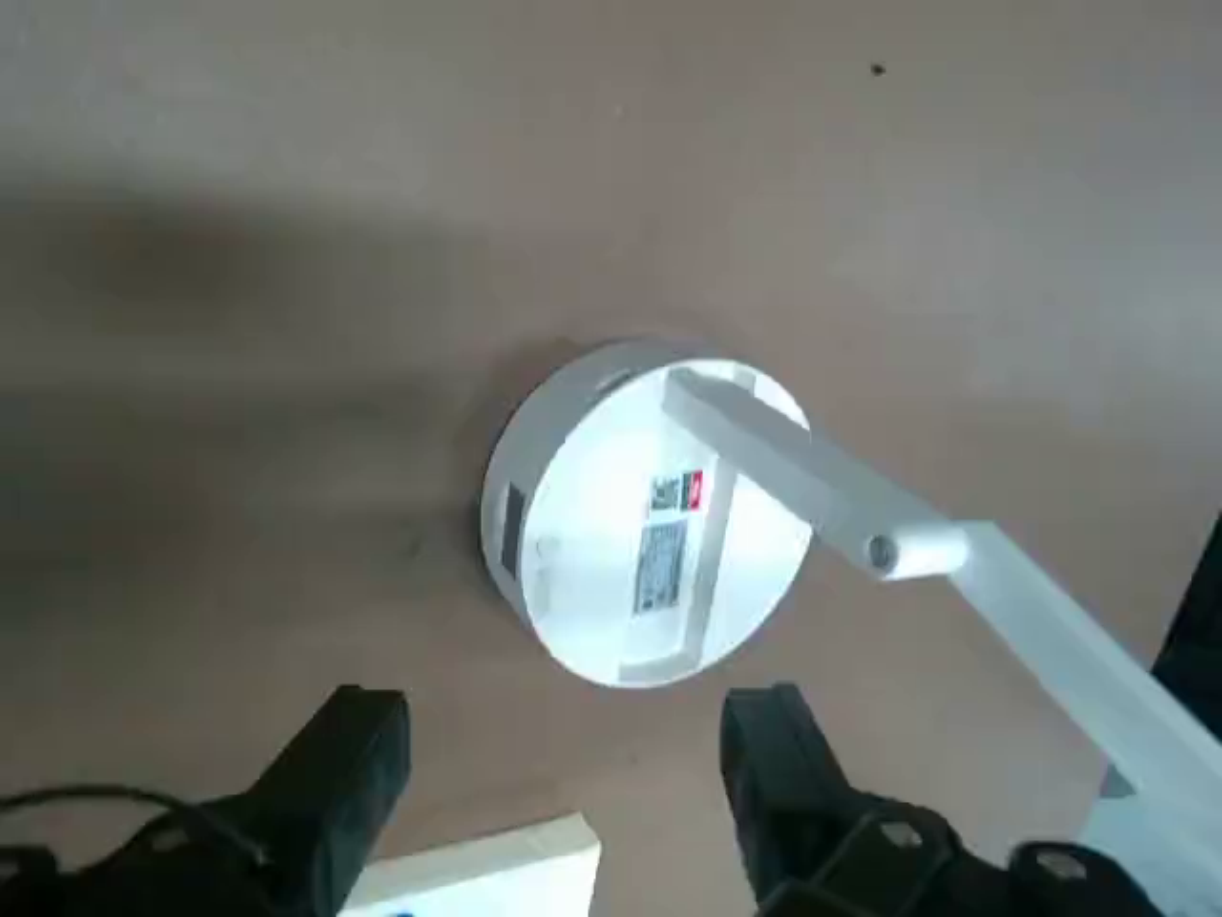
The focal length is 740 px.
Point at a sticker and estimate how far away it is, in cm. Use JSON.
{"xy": [659, 564], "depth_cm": 25.6}
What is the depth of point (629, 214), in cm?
23.8
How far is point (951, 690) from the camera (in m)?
0.429
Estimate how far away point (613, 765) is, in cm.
31.5
